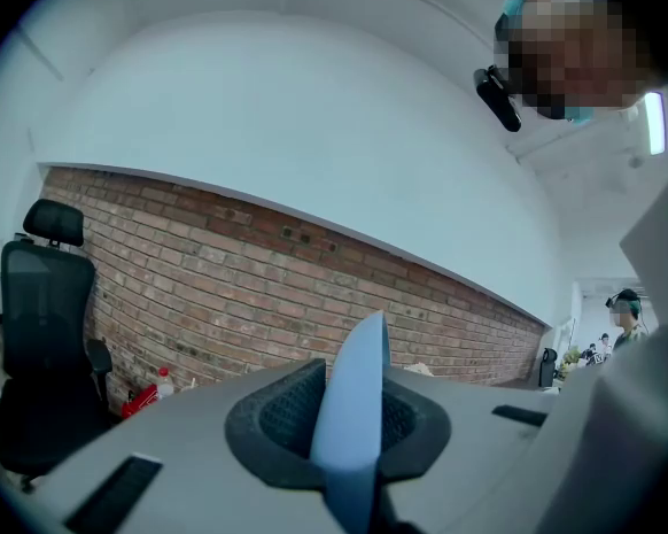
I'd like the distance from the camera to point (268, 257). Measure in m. 0.687
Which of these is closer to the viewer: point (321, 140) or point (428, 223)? point (321, 140)
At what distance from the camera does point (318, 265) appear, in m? 0.733
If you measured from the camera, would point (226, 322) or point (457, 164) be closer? point (226, 322)
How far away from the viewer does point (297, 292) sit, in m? 0.704
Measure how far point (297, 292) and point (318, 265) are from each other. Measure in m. 0.141
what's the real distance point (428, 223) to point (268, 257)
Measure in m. 0.698
